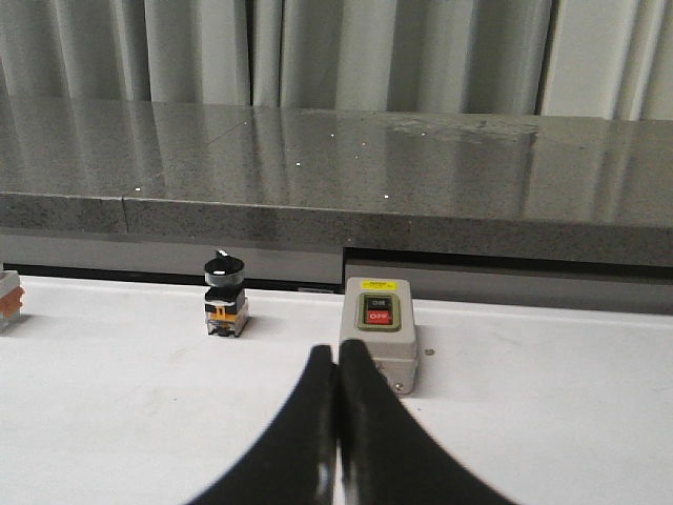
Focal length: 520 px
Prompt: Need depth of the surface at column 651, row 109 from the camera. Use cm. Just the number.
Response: 100.7

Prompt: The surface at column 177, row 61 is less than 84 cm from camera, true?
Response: No

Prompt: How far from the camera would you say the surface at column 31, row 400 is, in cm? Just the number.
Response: 38.6

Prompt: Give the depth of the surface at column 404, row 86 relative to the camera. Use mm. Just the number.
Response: 1103

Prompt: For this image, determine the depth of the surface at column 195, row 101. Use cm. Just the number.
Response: 113.3

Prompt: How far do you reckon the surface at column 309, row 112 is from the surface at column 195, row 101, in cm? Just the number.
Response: 27.5

